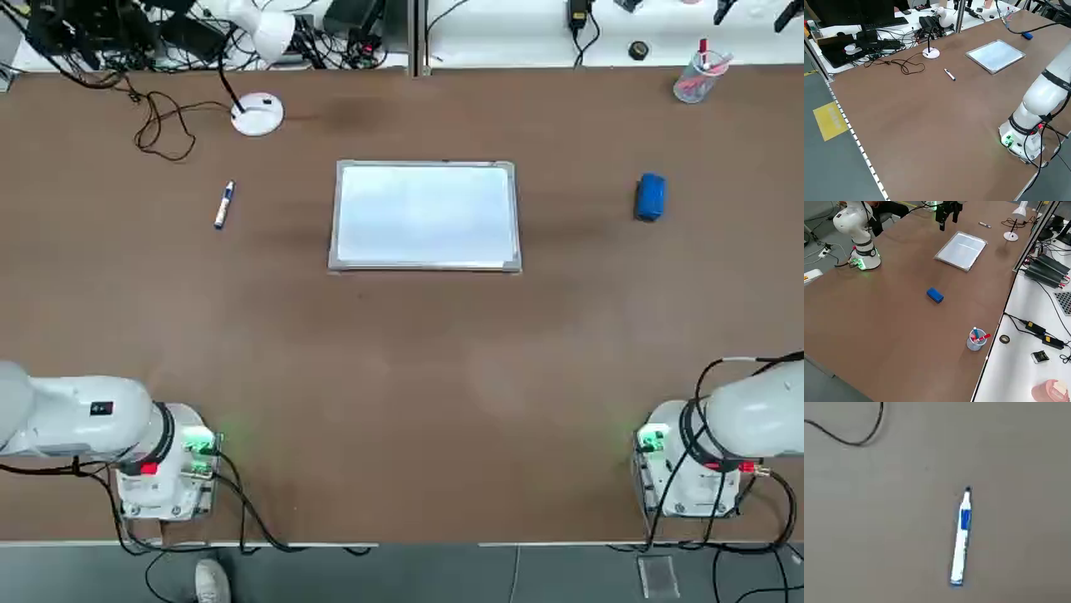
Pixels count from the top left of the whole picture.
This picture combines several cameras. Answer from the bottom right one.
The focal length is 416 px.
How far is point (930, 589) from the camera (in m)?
0.590
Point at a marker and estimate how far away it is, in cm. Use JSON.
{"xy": [960, 538], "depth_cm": 57.5}
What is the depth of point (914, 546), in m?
0.582
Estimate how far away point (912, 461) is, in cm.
56.4
